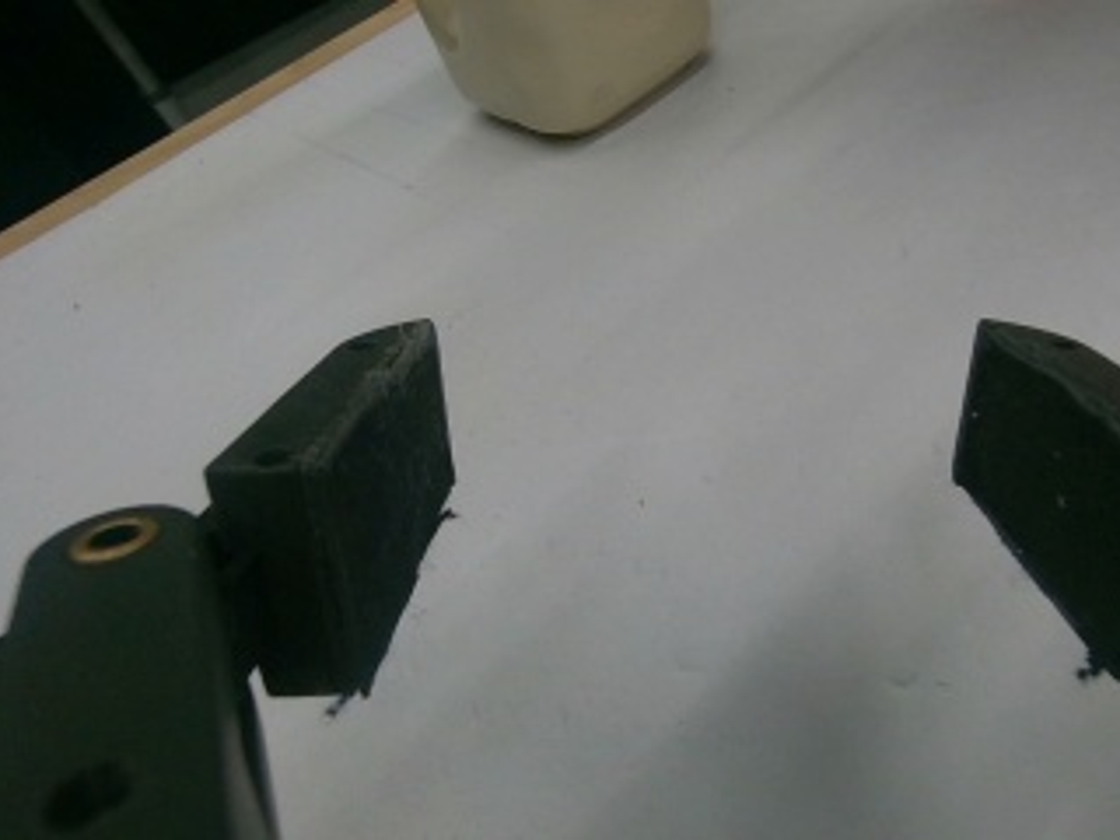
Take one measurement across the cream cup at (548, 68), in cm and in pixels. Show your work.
True span: about 8.7 cm
Endpoints: (446, 68), (687, 68)
Span in pixels = 687 - 446 = 241 px
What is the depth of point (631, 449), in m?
0.17
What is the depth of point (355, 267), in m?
0.25
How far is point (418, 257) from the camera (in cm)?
24.1
